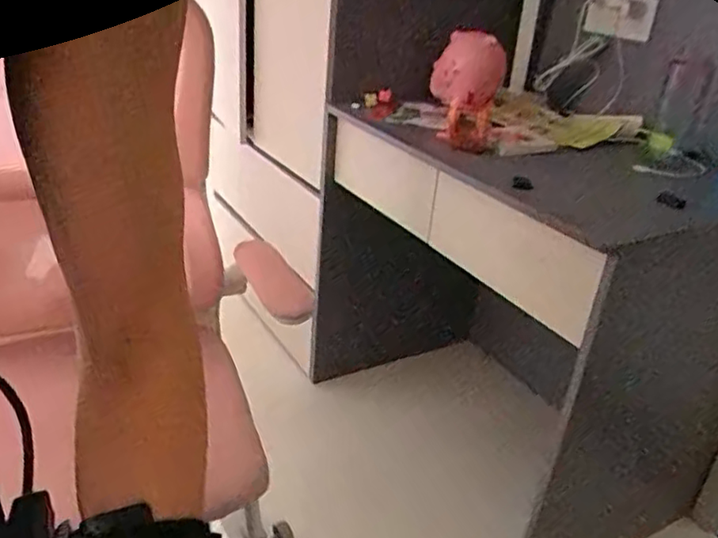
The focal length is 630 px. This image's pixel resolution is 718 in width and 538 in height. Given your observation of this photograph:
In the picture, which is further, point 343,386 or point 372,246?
point 343,386

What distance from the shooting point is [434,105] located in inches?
58.46

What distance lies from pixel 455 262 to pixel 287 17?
757 mm

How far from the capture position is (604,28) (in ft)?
4.627

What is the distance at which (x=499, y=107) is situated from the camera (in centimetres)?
151.5

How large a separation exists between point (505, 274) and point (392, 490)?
0.607 metres

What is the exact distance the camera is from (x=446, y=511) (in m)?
1.276

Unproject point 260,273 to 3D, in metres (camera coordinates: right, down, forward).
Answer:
(-0.150, 0.007, 0.958)

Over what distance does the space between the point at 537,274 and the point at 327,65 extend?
0.754m

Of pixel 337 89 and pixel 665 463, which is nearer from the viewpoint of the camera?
pixel 665 463

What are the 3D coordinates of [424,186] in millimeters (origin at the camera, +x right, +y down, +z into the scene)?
(131, -165, 1249)

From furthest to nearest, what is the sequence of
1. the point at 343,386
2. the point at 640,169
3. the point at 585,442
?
1. the point at 343,386
2. the point at 640,169
3. the point at 585,442

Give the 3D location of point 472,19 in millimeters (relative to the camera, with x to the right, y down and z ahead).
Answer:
(265, -581, 1457)

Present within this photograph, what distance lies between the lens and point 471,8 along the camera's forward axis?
1.447 metres

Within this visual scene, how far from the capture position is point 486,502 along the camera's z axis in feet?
4.051

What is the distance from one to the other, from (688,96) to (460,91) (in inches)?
18.28

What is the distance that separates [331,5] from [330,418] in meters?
0.972

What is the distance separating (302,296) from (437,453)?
2.033 ft

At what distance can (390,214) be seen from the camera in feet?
4.449

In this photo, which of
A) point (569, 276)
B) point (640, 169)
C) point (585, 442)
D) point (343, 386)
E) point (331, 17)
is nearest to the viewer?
point (569, 276)

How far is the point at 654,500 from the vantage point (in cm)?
103.9

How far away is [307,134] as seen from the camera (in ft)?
5.043

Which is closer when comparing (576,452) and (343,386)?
(576,452)
